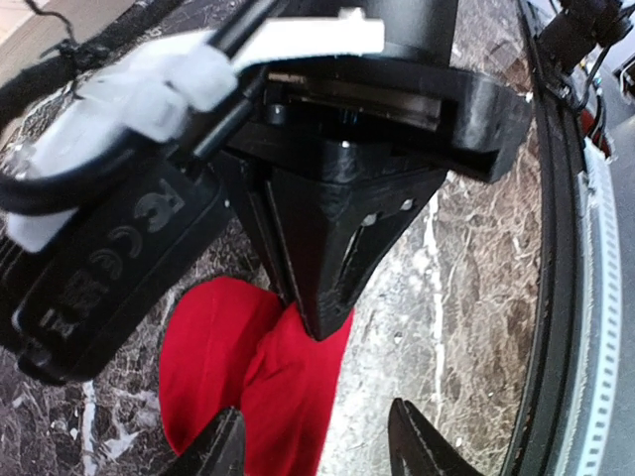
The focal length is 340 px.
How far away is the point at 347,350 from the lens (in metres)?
0.155

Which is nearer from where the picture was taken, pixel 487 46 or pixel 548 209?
pixel 548 209

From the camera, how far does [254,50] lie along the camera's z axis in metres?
0.043

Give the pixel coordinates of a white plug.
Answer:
(150, 74)

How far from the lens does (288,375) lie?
11.9 cm

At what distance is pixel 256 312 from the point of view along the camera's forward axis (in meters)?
0.140

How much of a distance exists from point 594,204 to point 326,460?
1.029 ft

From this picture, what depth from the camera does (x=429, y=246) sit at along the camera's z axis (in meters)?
0.184

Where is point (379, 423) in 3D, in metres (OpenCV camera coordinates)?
(0.034, 0.089, 0.146)

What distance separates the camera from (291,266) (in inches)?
4.01

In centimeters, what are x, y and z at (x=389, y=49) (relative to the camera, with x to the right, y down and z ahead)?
(1.7, -4.0, 6.2)

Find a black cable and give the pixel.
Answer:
[213, 128]

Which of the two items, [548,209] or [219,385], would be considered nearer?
[219,385]

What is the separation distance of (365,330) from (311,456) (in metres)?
0.066

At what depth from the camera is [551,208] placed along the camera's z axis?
22.6cm

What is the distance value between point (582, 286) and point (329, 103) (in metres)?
0.264

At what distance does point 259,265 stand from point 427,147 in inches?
4.20

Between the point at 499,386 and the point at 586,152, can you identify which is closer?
the point at 499,386

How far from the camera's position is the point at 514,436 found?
158 millimetres
